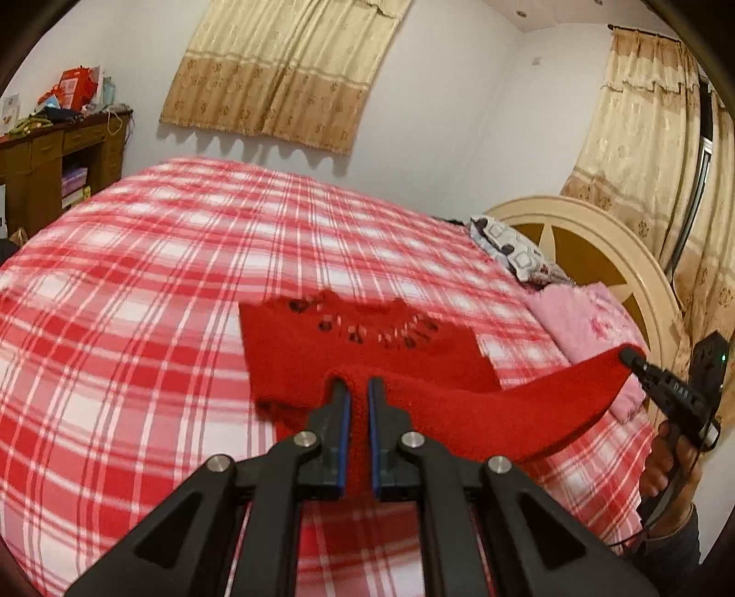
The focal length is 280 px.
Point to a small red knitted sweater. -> x=368, y=354
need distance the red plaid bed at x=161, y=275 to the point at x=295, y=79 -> About 167 cm.
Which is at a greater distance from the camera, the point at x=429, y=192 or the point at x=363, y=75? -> The point at x=429, y=192.
